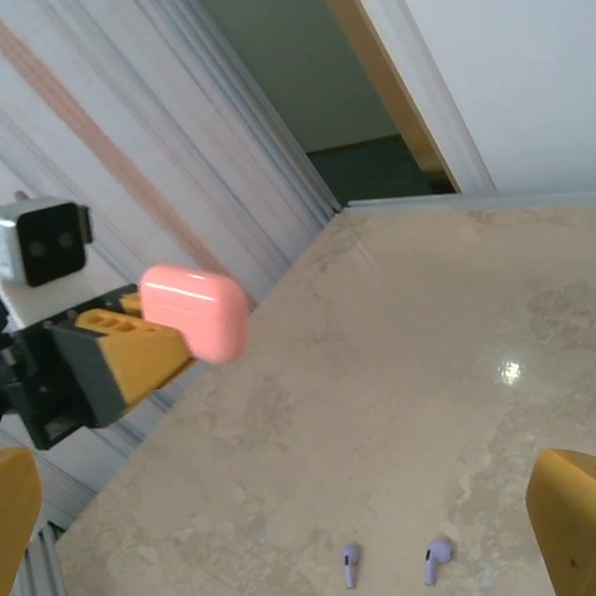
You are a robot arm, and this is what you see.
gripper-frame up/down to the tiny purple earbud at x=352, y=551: 30.8 centimeters down
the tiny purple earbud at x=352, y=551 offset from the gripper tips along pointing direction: 20.3 centimeters
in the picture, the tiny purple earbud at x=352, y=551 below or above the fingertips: below
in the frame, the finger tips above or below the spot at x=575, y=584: above
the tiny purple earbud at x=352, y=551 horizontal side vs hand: right
